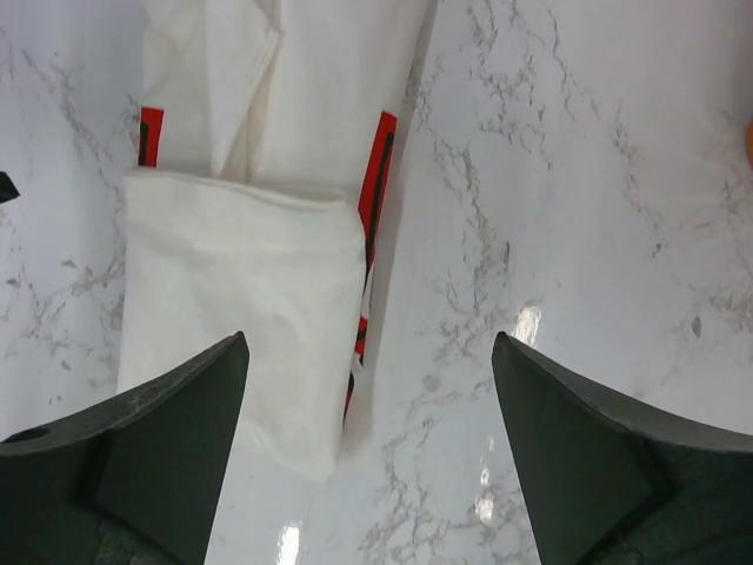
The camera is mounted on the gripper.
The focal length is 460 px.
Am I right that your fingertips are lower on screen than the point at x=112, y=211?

yes

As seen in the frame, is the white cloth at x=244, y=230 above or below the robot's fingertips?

above

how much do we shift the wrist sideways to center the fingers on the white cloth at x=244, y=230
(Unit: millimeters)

left: 87 millimeters

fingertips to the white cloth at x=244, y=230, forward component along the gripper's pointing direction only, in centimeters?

15.3 centimeters

